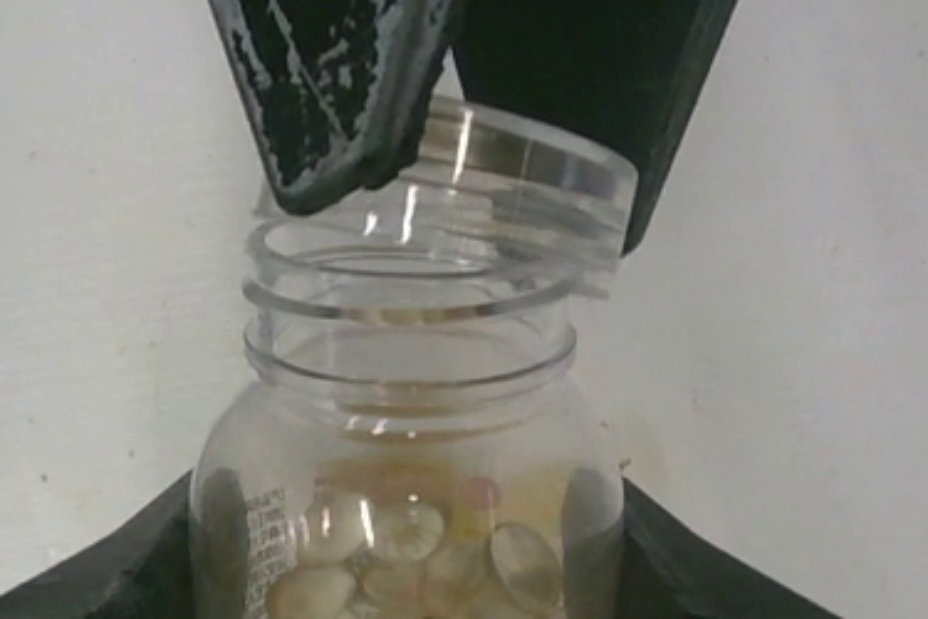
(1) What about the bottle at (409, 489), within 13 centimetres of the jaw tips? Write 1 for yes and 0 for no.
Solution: 1
